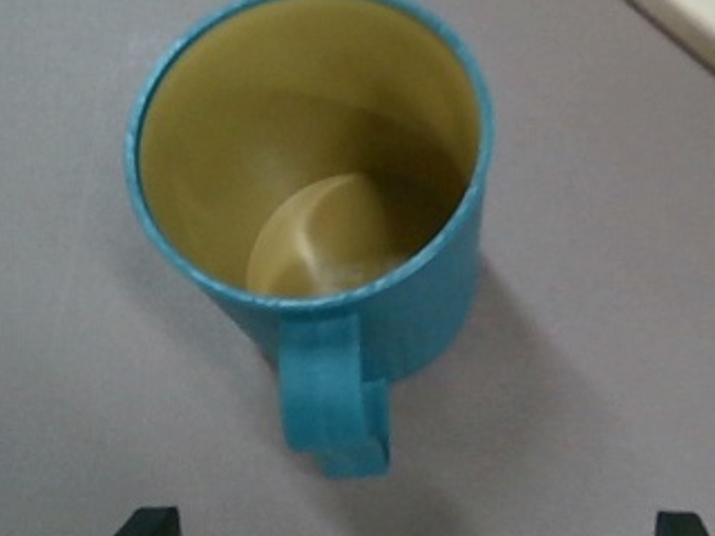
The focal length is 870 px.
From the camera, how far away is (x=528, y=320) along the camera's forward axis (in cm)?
27.3

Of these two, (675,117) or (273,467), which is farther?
(675,117)

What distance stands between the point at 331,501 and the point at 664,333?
4.51 inches

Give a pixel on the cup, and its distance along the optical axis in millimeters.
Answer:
[313, 166], 285 millimeters

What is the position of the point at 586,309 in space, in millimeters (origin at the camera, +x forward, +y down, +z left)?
(271, 13, -73)

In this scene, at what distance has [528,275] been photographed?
0.278 meters

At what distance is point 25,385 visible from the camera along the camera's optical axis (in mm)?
286

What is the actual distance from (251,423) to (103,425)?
0.148 ft

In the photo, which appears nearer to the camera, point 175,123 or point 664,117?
point 175,123

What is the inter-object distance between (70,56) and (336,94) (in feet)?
0.421

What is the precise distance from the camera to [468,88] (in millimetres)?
203

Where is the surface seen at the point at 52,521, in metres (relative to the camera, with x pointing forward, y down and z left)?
(0.269, 0.074, 0.088)

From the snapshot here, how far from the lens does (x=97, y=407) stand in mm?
280

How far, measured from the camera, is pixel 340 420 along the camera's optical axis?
18.8 centimetres

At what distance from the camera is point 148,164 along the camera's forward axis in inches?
8.15

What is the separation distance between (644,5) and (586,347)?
0.132 m

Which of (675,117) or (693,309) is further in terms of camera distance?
(675,117)

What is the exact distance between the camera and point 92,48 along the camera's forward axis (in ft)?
1.085
